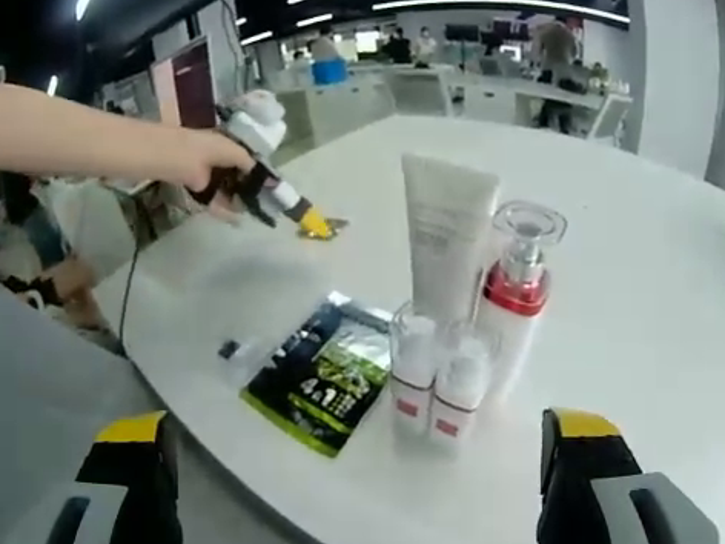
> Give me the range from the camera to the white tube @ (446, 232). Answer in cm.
17.7 centimetres
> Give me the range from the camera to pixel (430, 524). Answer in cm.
17.1 centimetres
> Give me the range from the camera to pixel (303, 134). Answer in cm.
330.4 centimetres
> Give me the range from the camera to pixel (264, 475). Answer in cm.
21.2 centimetres
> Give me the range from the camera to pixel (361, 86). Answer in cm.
238.0 centimetres
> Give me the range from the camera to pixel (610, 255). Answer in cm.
36.8 centimetres
